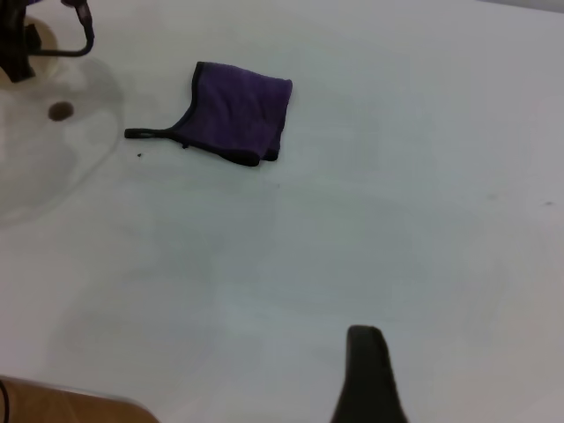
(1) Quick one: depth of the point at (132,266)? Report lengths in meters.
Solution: About 0.505 m from the camera.
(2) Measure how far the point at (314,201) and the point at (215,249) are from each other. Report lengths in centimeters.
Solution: About 11.3 cm.
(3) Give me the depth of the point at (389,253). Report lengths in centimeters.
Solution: Close to 51.9 cm.
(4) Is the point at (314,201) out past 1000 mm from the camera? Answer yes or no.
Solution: No
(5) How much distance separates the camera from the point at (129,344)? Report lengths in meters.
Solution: Around 0.467 m.
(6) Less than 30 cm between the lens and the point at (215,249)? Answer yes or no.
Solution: No
